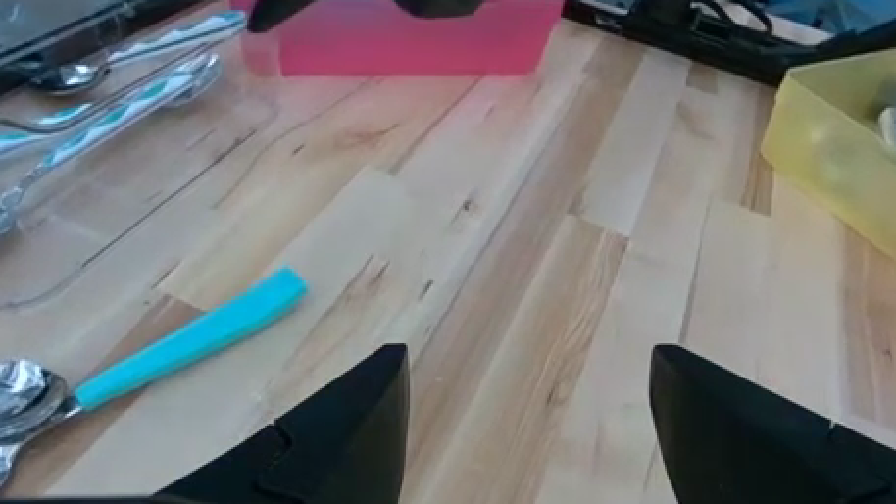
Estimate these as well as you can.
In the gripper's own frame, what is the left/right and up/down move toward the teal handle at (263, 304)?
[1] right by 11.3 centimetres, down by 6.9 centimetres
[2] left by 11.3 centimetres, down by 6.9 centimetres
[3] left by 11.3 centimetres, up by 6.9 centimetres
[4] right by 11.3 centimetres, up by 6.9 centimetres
2

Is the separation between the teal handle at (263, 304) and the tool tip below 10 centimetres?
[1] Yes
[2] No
2

